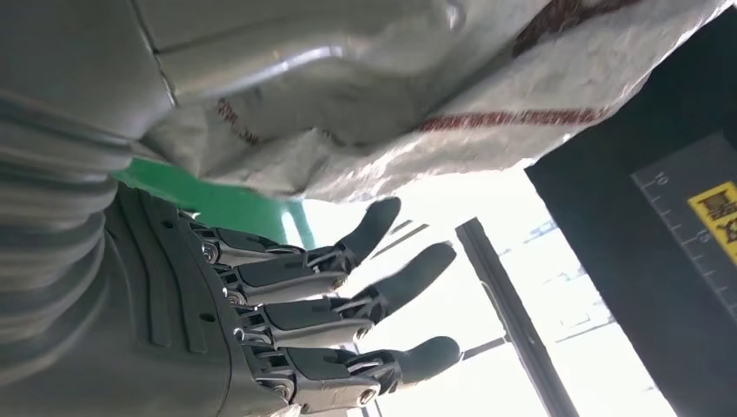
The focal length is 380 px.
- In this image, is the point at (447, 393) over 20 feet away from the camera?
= Nope
